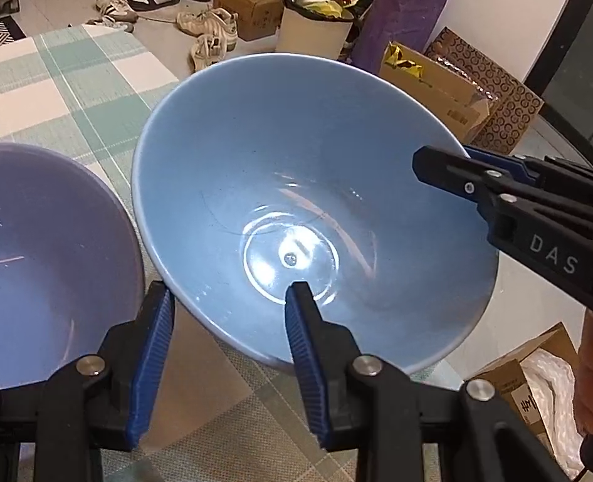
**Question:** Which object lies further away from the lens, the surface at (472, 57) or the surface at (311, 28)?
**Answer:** The surface at (472, 57) is further.

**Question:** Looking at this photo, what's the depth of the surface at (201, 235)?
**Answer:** Around 17.2 centimeters.

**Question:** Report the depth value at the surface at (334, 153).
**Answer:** It's about 21.5 centimeters away.

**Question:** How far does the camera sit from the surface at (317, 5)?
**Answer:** The depth is 110.4 centimeters.

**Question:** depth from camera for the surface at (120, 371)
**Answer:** Estimated at 7.4 centimeters.

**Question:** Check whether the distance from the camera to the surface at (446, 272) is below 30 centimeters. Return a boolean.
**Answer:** true

